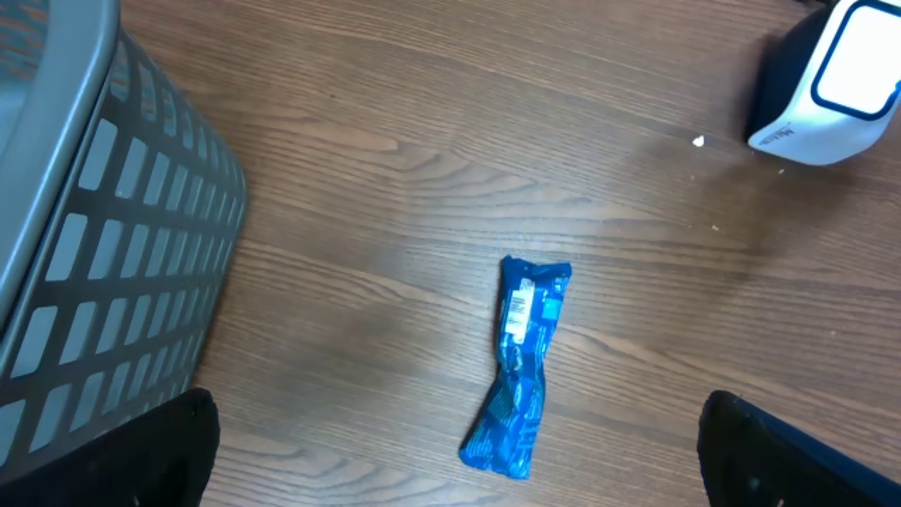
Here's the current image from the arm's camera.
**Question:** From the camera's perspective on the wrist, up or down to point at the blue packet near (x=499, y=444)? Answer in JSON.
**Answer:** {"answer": "down"}

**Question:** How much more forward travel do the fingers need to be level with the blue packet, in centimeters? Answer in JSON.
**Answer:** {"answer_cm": 20.3}

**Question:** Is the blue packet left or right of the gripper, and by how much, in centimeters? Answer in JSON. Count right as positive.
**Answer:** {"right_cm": 3.9}

